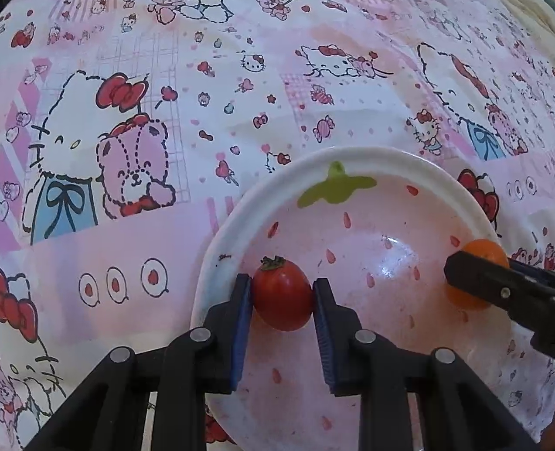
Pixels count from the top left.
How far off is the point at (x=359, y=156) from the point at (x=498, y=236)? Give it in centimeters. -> 14.0 cm.
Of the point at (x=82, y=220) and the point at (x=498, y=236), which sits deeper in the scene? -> The point at (x=498, y=236).
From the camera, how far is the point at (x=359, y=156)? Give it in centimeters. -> 14.8 cm.
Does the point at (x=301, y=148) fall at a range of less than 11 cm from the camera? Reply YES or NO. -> NO.
